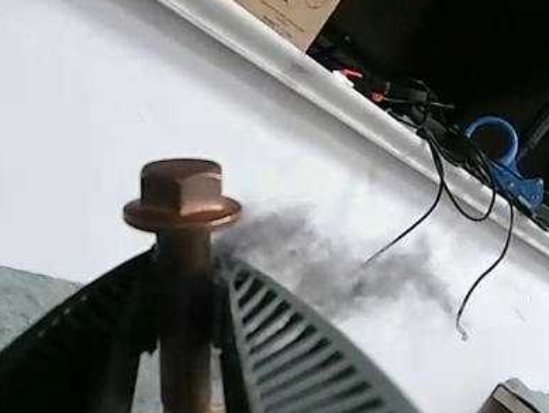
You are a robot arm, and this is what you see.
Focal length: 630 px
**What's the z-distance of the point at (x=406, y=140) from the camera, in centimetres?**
65.6 centimetres.

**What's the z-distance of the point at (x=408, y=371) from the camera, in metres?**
0.937 metres.

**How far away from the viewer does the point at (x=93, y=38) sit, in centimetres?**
42.5 centimetres.

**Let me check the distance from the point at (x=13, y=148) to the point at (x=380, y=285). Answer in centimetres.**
49.4 centimetres.

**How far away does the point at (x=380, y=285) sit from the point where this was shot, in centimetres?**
78.9 centimetres.

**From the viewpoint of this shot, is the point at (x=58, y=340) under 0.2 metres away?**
Yes.

